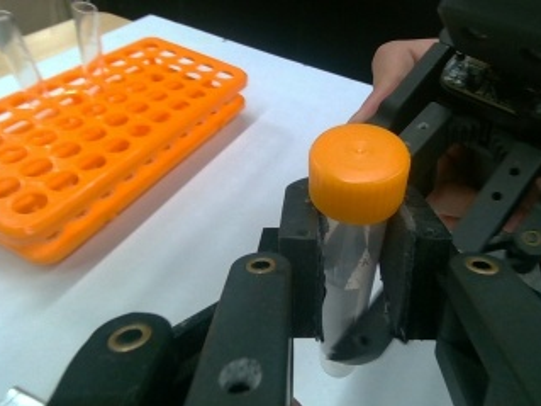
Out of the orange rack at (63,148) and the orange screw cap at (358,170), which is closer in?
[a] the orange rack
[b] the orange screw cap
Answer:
[b]
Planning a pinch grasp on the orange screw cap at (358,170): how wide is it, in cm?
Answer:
2.1 centimetres
